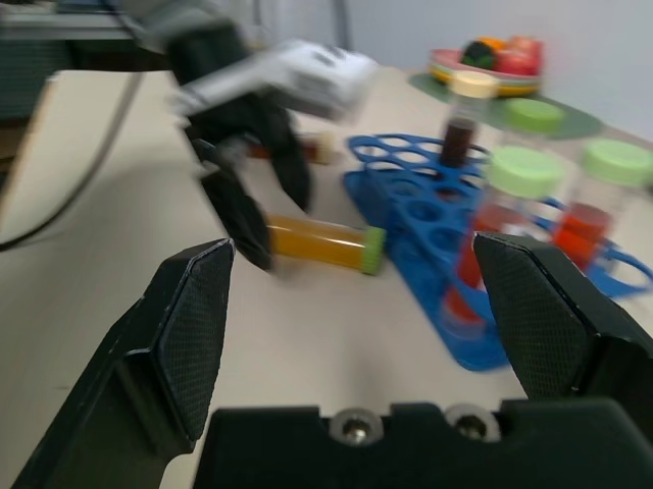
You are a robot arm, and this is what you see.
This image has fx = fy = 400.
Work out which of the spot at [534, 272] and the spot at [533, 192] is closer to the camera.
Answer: the spot at [534, 272]
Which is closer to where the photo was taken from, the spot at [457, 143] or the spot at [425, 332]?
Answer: the spot at [425, 332]
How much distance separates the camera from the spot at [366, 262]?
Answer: 27.3cm
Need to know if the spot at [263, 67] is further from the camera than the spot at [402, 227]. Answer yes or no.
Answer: no
